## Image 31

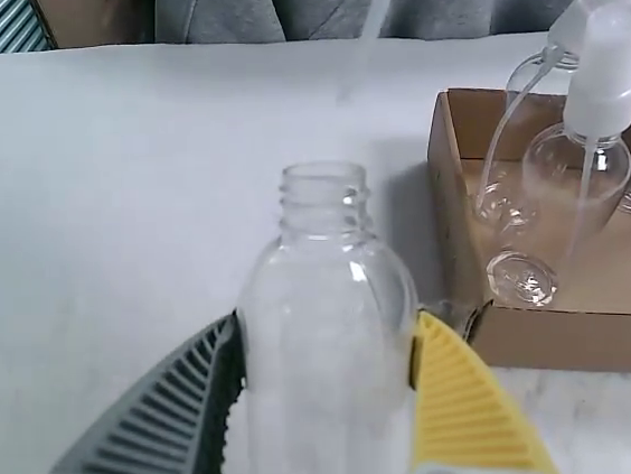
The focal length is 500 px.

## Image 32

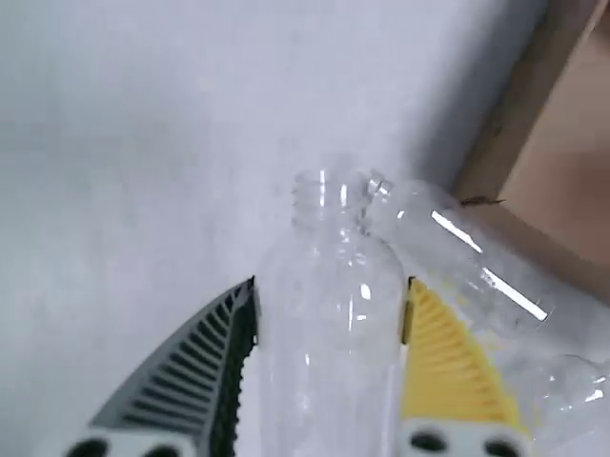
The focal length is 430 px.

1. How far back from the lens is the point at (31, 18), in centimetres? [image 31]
Approximately 83.7 cm
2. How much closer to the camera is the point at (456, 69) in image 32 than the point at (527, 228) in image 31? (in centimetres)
3.7 cm
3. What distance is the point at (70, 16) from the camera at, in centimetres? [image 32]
Approximately 21.3 cm
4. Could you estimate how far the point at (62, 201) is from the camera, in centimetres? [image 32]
Approximately 21.3 cm
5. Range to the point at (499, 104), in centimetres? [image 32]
Approximately 24.0 cm
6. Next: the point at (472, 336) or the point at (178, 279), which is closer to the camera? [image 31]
The point at (472, 336)
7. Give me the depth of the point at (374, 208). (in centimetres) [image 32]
Approximately 23.2 cm
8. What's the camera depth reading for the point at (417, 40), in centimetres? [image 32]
Approximately 23.3 cm
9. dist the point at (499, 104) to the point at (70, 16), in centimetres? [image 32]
Approximately 22.9 cm
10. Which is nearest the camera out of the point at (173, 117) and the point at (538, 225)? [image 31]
The point at (538, 225)
